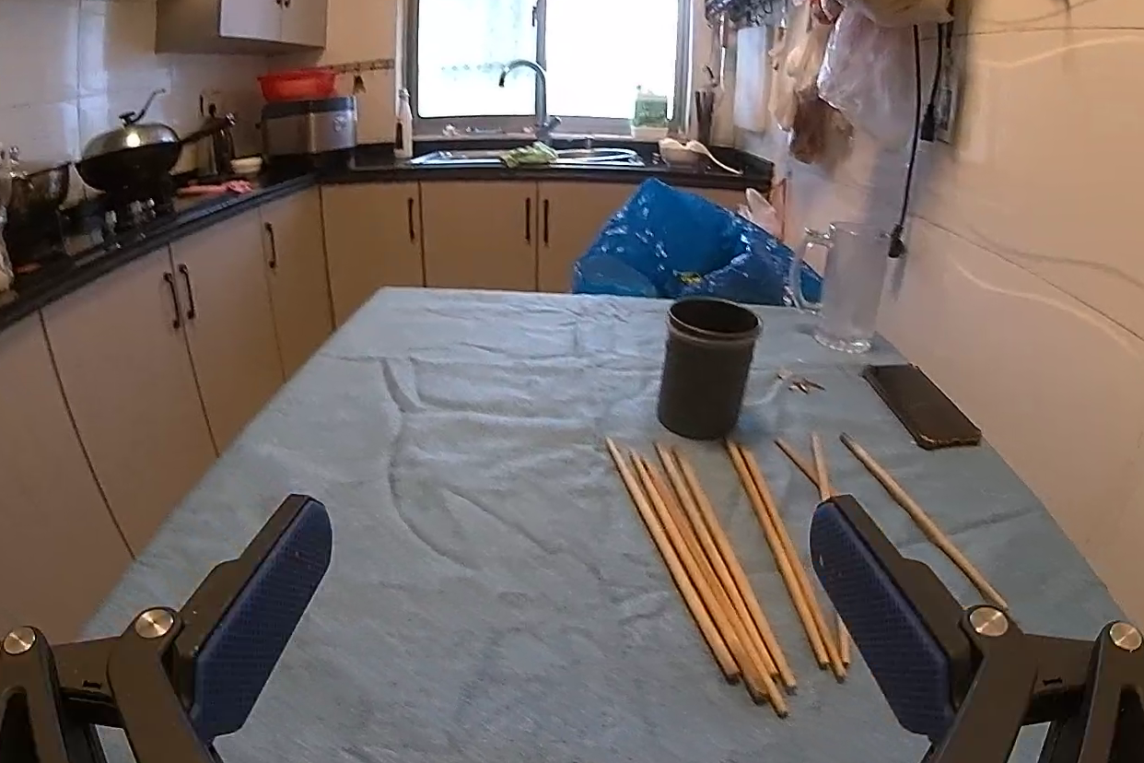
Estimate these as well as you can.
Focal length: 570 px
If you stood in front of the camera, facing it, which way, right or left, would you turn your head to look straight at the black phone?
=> Left.
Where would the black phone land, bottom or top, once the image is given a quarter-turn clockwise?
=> Bottom.
